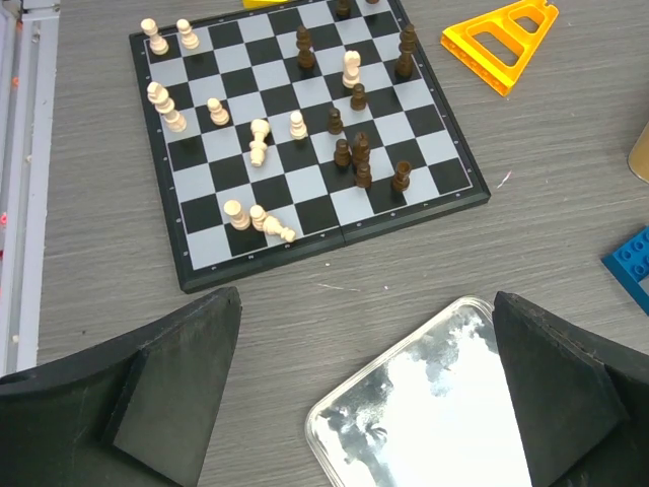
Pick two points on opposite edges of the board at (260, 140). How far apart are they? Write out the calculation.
True size ≈ 28.4 cm
Endpoints: (154, 164), (446, 101)
Size in pixels = sqrt((446 - 154)^2 + (164 - 101)^2) = 299 px
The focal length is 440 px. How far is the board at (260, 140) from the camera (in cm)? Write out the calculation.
Distance = focal length * true size / size in pixels = 440 * 28.4 / 299 = 41.8 cm
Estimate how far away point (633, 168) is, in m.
0.437
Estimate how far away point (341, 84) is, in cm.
43.6
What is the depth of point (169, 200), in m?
0.387
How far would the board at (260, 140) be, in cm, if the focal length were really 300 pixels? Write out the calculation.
Distance = focal length * true size / size in pixels = 300 * 28.4 / 299 = 28.5 cm
